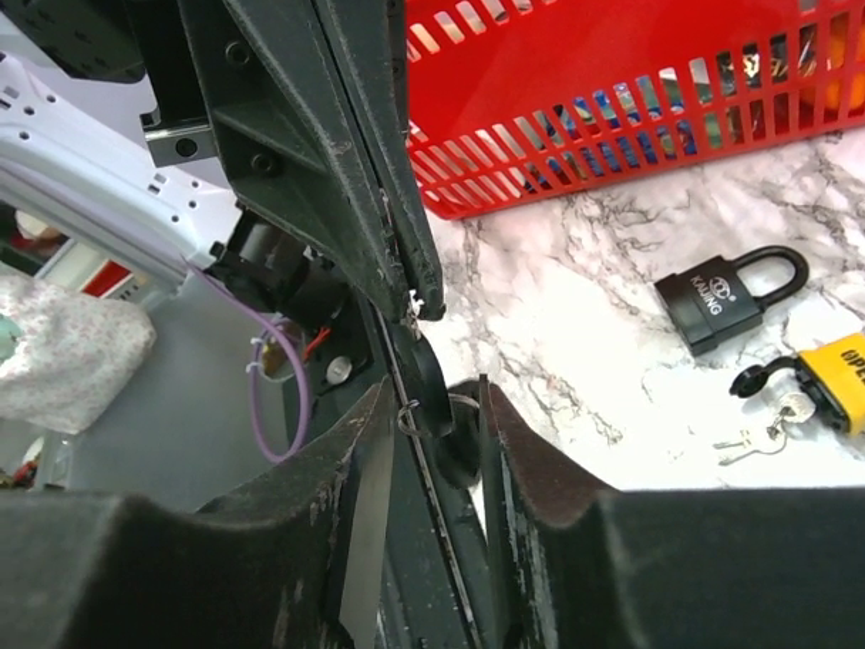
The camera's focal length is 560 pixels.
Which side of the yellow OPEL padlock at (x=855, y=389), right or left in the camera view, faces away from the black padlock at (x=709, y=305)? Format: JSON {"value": "right"}
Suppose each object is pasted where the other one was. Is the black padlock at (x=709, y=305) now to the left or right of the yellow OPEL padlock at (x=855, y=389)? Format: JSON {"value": "right"}
